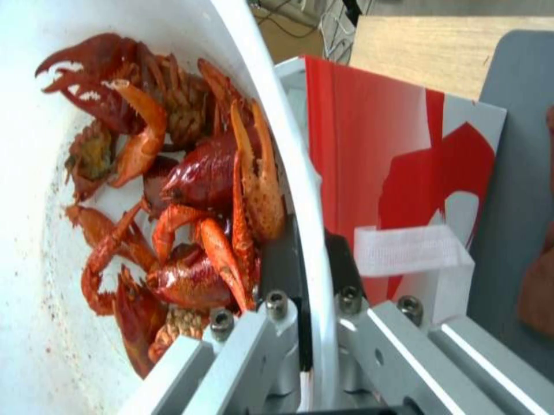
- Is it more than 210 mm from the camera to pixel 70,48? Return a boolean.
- False
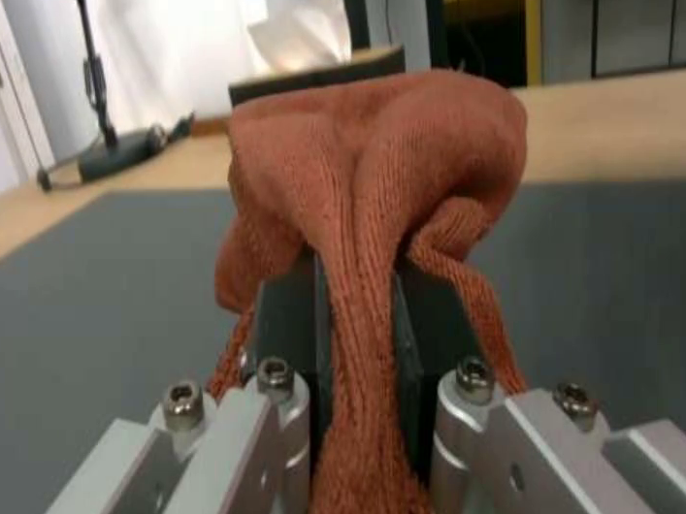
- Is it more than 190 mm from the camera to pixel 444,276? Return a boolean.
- False
